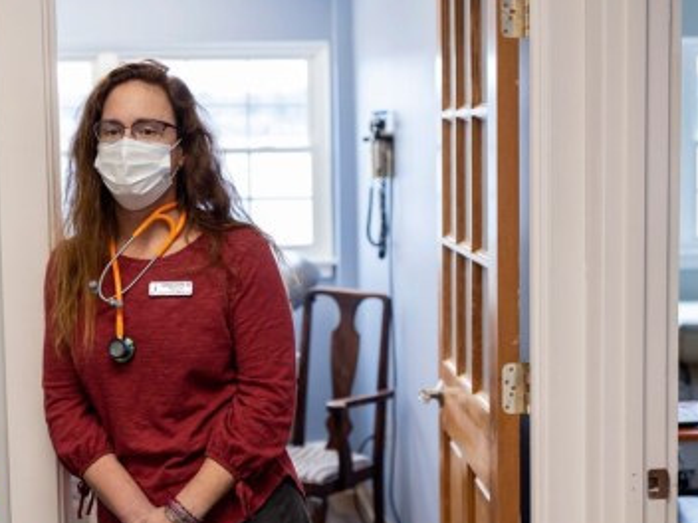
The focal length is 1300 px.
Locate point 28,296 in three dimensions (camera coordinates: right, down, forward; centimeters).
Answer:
(-57, 6, 228)

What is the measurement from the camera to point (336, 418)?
452cm

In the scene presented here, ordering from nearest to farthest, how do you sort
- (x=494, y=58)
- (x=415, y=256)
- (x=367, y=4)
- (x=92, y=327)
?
(x=92, y=327) < (x=494, y=58) < (x=415, y=256) < (x=367, y=4)

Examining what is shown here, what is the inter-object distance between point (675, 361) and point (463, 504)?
28.7 inches

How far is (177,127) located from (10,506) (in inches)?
29.3

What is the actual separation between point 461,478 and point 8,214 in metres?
1.24

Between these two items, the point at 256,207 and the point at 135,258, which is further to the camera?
the point at 256,207

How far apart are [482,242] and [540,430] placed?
1.45 ft

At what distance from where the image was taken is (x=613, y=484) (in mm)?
2395

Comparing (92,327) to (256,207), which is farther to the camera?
(256,207)

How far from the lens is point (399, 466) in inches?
187

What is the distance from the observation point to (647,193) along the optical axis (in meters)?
2.37

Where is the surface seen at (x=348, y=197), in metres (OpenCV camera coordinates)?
(-0.01, -0.30, 6.07)

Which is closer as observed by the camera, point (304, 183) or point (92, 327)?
point (92, 327)

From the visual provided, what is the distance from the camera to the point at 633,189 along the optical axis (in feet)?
7.74

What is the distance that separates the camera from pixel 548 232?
2394mm

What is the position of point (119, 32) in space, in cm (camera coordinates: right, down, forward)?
(-105, -105, 594)

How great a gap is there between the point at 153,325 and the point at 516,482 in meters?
0.84

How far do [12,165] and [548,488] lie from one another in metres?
1.14

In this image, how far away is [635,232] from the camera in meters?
2.36

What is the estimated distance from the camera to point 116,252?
216 cm

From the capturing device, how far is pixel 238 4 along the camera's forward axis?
6010mm

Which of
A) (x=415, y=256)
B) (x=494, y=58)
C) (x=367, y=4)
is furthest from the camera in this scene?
(x=367, y=4)
